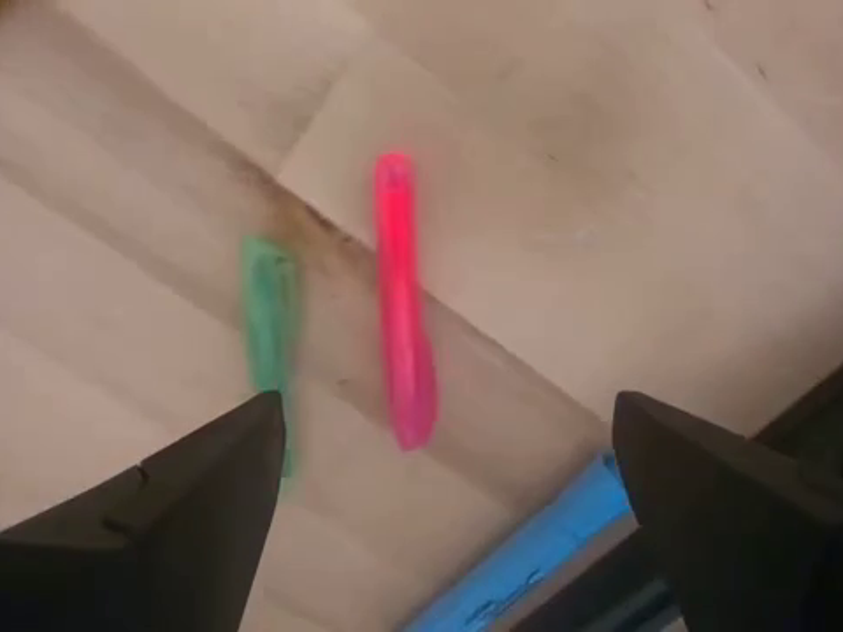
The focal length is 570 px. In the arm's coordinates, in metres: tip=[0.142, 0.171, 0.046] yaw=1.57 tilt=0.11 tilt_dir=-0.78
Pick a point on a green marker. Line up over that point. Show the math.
Green marker: pixel (269, 343)
Where the gripper would land: (451, 297)
Error right in the picture ~ -0.053 m
Error up in the picture ~ -0.014 m
Picture right, in the arm's axes = (cos(yaw), sin(yaw)) = (cos(1.57), sin(1.57)) = (0.001, 1.000)
Picture up, in the arm's axes = (-sin(yaw), cos(yaw)) = (-1.000, 0.001)
Move = error right * picture right + error up * picture up = -0.053 * (0.001, 1.000) + (-0.014) * (-1.000, 0.001) = (0.014, -0.053) m
Target = tip + move = (0.142, 0.171) + (0.014, -0.053) = (0.156, 0.118) m
Distance to move = sqrt(0.014**2 + (-0.053)**2) = 0.055 m
Already lined up (within 0.02 m)? 0.055 >= 0.02, so no
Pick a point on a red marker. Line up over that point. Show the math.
Red marker: pixel (403, 302)
Where the gripper would land: (451, 297)
Error right in the picture ~ -0.013 m
Error up in the picture ~ 0.000 m
Picture right, in the arm's axes = (cos(yaw), sin(yaw)) = (cos(1.57), sin(1.57)) = (0.001, 1.000)
Picture up, in the arm's axes = (-sin(yaw), cos(yaw)) = (-1.000, 0.001)
Move = error right * picture right + error up * picture up = -0.013 * (0.001, 1.000) + 0.000 * (-1.000, 0.001) = (0.000, -0.013) m
Target = tip + move = (0.142, 0.171) + (0.000, -0.013) = (0.142, 0.158) m
Distance to move = sqrt(0.000**2 + (-0.013)**2) = 0.013 m
Already lined up (within 0.02 m)? 0.013 < 0.02, so yes
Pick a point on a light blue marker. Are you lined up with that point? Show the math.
Light blue marker: pixel (518, 545)
Where the gripper would land: (451, 297)
Error right in the picture ~ 0.026 m
Error up in the picture ~ -0.084 m
Picture right, in the arm's axes = (cos(yaw), sin(yaw)) = (cos(1.57), sin(1.57)) = (0.001, 1.000)
Picture up, in the arm's axes = (-sin(yaw), cos(yaw)) = (-1.000, 0.001)
Move = error right * picture right + error up * picture up = 0.026 * (0.001, 1.000) + (-0.084) * (-1.000, 0.001) = (0.084, 0.026) m
Target = tip + move = (0.142, 0.171) + (0.084, 0.026) = (0.226, 0.197) m
Distance to move = sqrt(0.084**2 + 0.026**2) = 0.088 m
Lined up (within 0.02 m)? 0.088 >= 0.02, so no
